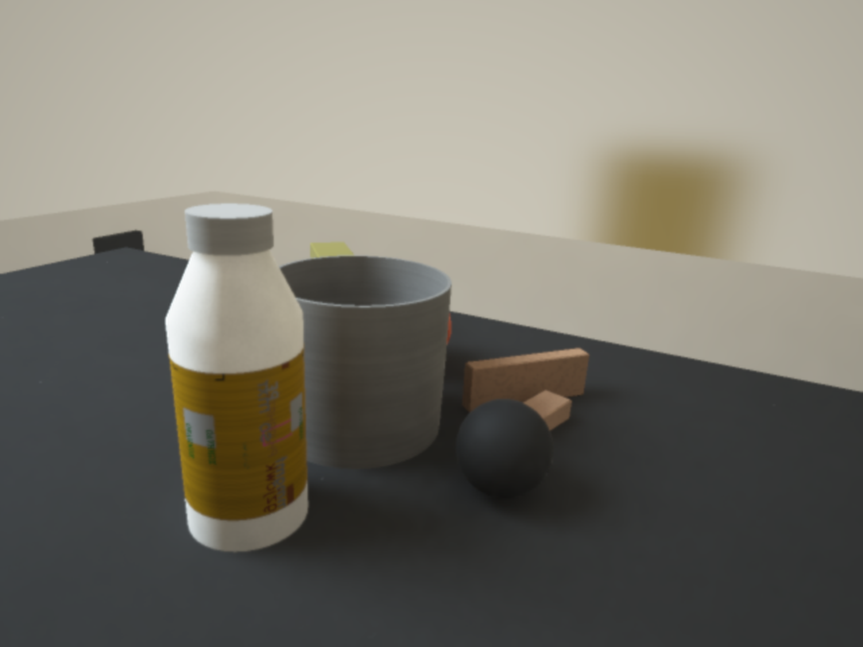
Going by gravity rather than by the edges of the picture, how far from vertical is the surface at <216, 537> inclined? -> 0°.
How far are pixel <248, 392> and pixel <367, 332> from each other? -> 68 millimeters.
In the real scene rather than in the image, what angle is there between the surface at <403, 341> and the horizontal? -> 89°.
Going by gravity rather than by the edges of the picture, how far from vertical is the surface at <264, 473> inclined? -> 0°.
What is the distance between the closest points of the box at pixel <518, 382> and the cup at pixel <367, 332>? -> 19 millimeters.
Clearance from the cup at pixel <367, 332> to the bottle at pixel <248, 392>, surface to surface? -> 17 millimeters.
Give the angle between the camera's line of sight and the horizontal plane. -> 20°.
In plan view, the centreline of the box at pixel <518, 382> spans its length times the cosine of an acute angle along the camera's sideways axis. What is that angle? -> 22°.
